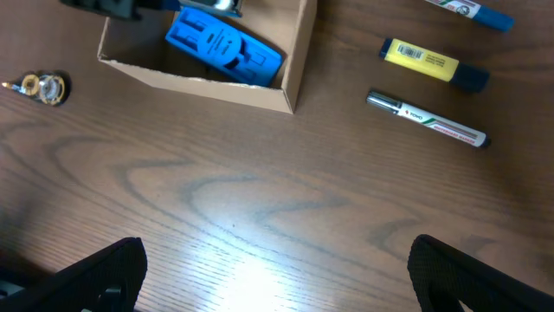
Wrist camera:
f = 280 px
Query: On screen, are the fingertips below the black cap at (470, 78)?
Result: yes
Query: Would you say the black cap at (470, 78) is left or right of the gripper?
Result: right
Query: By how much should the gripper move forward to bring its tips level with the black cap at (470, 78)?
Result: approx. 238 mm
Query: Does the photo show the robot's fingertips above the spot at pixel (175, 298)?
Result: yes
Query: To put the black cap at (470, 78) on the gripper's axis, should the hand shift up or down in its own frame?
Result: up
